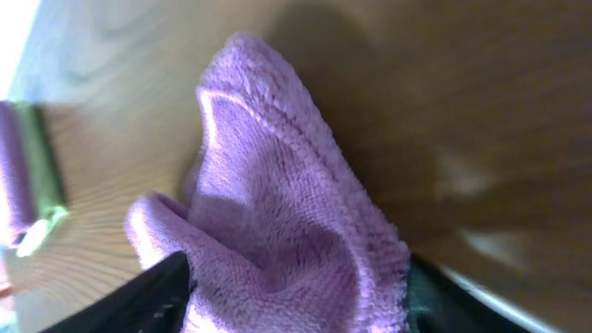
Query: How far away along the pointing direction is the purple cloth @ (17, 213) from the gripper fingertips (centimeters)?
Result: 19.2 cm ahead.
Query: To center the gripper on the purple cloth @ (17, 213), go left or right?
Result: It's left for the purple cloth @ (17, 213).
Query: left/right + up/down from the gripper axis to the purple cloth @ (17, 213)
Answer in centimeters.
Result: It's 29.5 cm left and 10.6 cm down in the gripper's frame.
